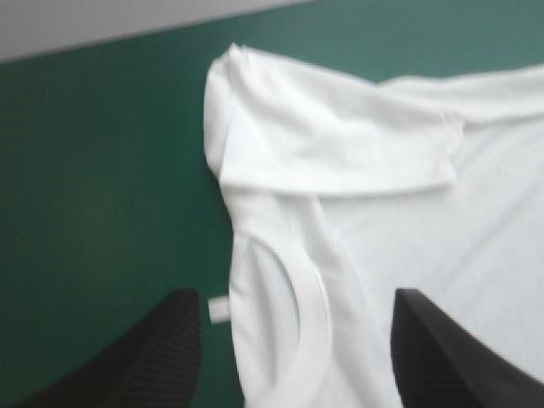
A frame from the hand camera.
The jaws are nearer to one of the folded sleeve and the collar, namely the collar.
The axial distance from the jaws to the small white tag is 0.19m.
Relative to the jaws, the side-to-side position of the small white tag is 0.06m to the left.
